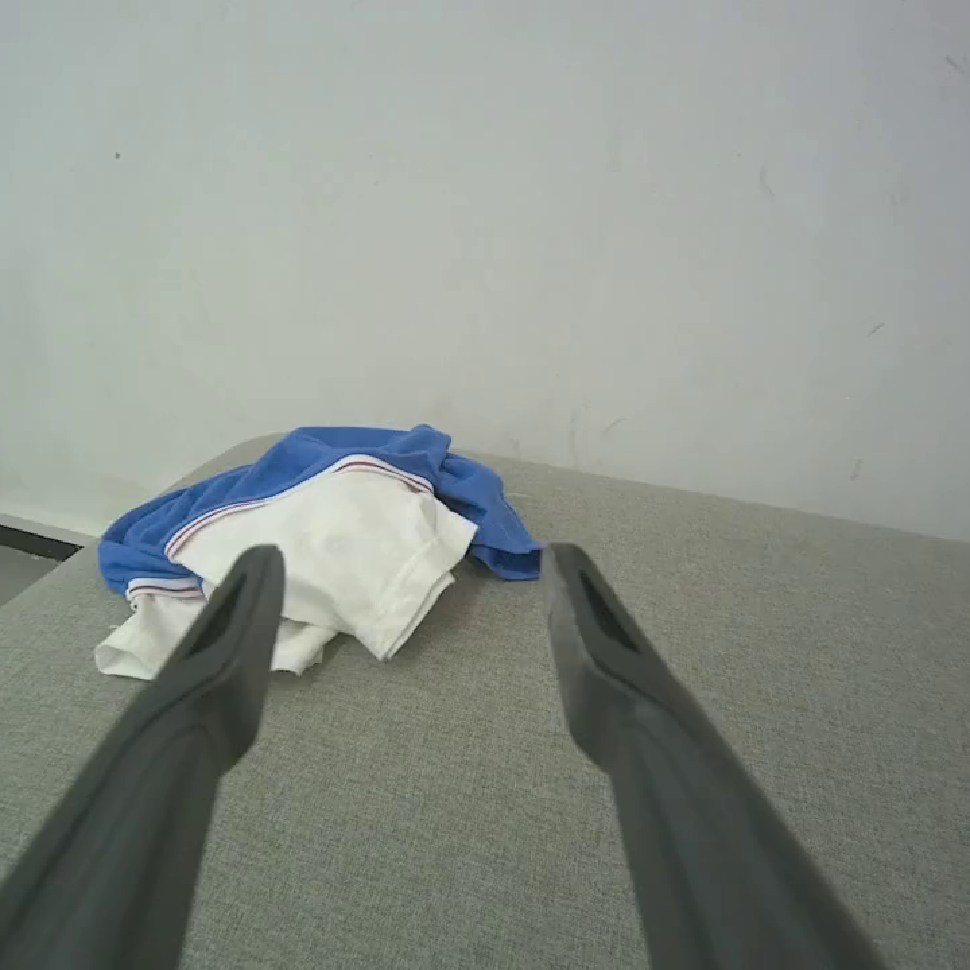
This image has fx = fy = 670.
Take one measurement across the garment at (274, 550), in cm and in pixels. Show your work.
Physical size ≈ 25.1 cm
Endpoints: (99, 559), (533, 539)
Size in the image = √((533 - 99)² + (559 - 539)²) = 434 px
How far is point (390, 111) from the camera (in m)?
0.604
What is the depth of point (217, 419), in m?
0.822
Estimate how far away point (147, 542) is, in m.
0.397
